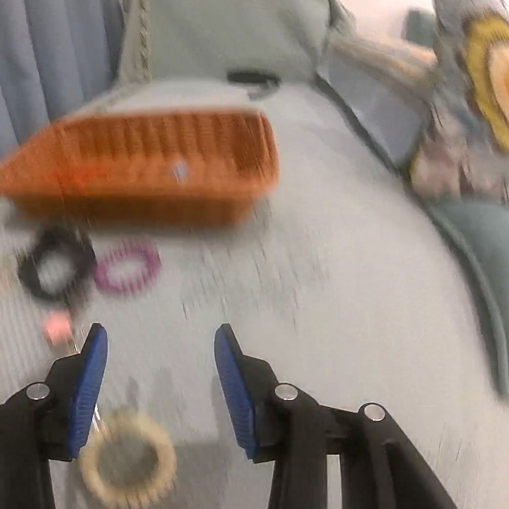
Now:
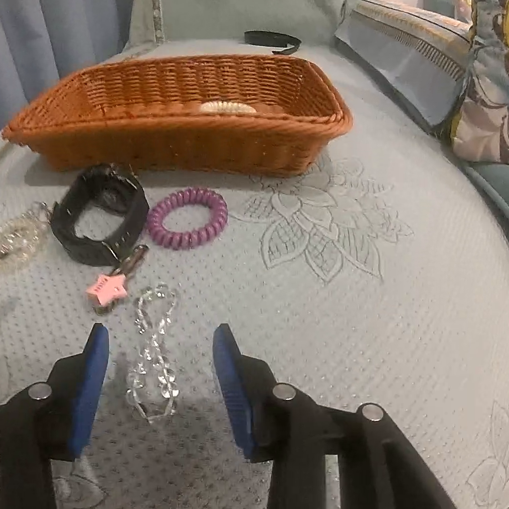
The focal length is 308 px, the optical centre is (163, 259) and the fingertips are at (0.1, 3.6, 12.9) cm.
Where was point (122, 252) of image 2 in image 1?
[72, 297]
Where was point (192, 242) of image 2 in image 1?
[127, 290]
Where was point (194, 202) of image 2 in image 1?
[134, 254]
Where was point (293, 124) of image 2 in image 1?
[228, 187]
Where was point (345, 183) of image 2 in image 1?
[280, 233]
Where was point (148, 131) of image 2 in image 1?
[104, 190]
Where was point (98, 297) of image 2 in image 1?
[51, 336]
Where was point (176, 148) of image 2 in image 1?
[127, 204]
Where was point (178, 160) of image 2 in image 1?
[128, 214]
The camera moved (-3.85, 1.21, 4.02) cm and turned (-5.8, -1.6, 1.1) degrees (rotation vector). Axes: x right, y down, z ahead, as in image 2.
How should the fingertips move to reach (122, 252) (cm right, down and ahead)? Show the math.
In image 1: (72, 297)
Lens distortion: too large to triangulate
Depth by eye ≈ 19.1 cm
Right of the camera = (x - centre x) · depth / focal length = (122 - 163) · 19.1 / 308 = -2.5 cm
Down from the camera = (y - centre y) · depth / focal length = (252 - 259) · 19.1 / 308 = -0.4 cm
From the fingertips = (right, down, depth) - fingertips = (-2.5, -0.4, 19.1) - (0.1, 3.6, 12.9) = (-2.6, -4.0, 6.2) cm
Is that point where the fingertips would close? no
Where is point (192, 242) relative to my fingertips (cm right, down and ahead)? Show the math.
In image 1: (127, 290)
Lens distortion: small
Without the rotation = (127, 290) rotated by (5.8, 1.6, -1.1) degrees = (136, 259)
Disparity in x = 136 - 192 = -56 px
Pixels from centre = 136 - 163 = -27 px
Depth = (focal length · move right - pixels from centre · move ahead) / disparity = (308 · (-3.85) - (-27) · 4.02) / (-56) = (-1185.8 - (-108.54)) / (-56) = -1077.26 / (-56) = 19.2 cm
Right of the camera = (x - centre x) · depth / focal length = (192 - 163) · 19.2 / 308 = 1.8 cm
Down from the camera = (y - centre y) · depth / focal length = (242 - 259) · 19.2 / 308 = -1.1 cm
From the fingertips = (right, down, depth) - fingertips = (1.8, -1.1, 19.2) - (0.1, 3.6, 12.9) = (1.7, -4.7, 6.3) cm
Is that point where the fingertips would close? no
